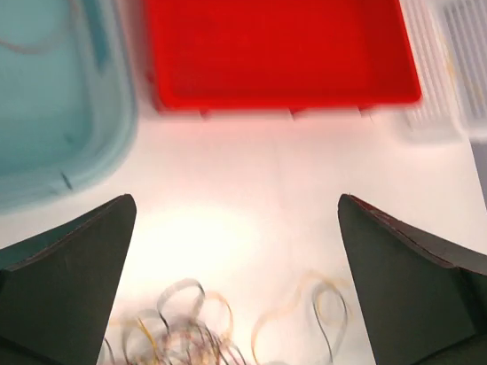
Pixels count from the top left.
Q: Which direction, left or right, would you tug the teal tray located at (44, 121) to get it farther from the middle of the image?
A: left
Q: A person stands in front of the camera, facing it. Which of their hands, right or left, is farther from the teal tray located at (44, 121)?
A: left
